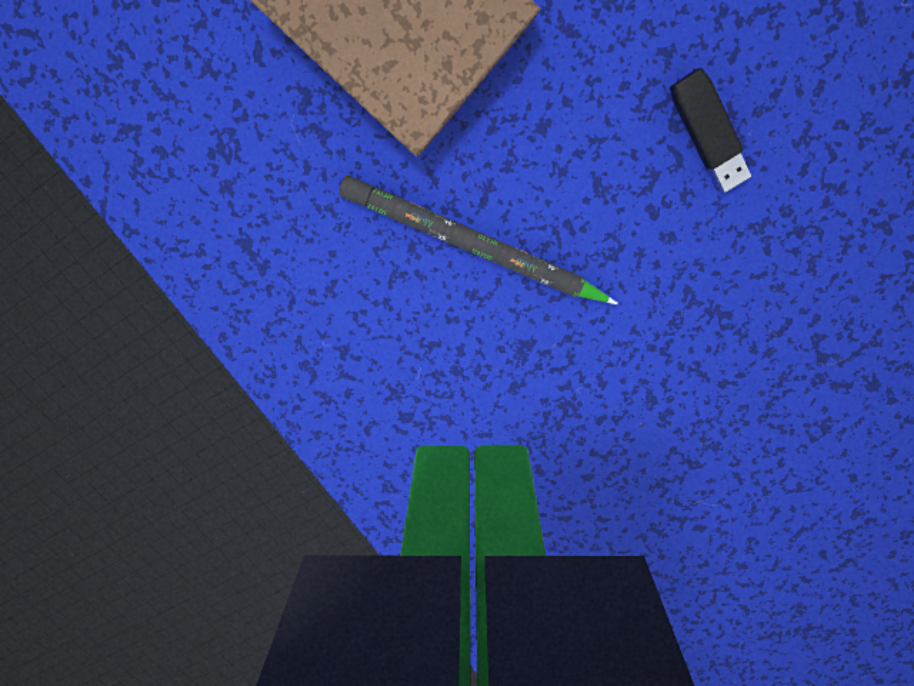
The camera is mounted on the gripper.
[request] Find the offset of the spot at (436, 12) from the fingertip point, expressed in the gripper frame.
[reply] left 13 millimetres, then up 86 millimetres, then forward 157 millimetres
[request] How much distance separates the camera from the pen?
[reply] 248 millimetres
[request] Could you tell me the side and height adjustment to line the gripper up with the plug?
[reply] right 97 millimetres, then up 46 millimetres
[request] Say whether the box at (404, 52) is less than 90 millimetres from the pincer tips. True or false?
[reply] false
[request] Please estimate how far the plug lies ahead of the gripper tips along its pointing axis.
[reply] 169 millimetres
